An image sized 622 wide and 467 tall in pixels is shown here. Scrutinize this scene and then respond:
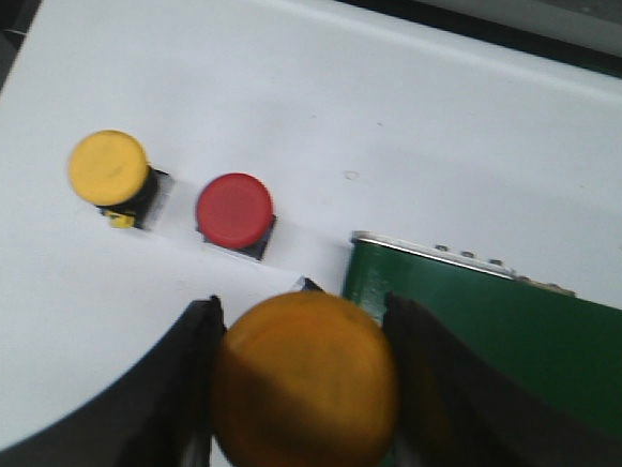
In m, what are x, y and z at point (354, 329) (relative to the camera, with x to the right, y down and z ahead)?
(0.009, 0.019, 0.105)

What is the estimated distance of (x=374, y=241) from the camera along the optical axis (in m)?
0.266

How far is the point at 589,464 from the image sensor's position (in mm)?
56

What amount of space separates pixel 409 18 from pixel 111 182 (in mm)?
235

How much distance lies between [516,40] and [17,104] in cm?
33.5

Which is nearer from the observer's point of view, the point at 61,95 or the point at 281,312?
the point at 281,312

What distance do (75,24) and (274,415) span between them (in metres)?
0.340

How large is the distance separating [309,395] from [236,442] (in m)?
0.015

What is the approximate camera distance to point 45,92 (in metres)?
0.337

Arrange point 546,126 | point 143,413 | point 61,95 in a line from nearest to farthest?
point 143,413
point 61,95
point 546,126

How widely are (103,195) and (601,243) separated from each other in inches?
11.97

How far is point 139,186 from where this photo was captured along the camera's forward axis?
26.0 cm

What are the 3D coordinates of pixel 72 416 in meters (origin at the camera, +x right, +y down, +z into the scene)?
(-0.031, 0.024, 0.070)

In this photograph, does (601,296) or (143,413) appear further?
(601,296)

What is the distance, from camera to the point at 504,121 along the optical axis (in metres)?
0.358

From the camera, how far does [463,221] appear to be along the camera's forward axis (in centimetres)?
34.3

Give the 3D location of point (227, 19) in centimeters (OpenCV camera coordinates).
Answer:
(-5.7, -14.5, 35.6)

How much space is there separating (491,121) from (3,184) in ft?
1.038

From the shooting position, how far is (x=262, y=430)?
0.310 feet

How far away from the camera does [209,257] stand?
32.7cm

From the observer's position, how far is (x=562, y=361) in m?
0.266

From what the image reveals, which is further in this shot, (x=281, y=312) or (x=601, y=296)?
(x=601, y=296)

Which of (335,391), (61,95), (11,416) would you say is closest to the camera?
(335,391)
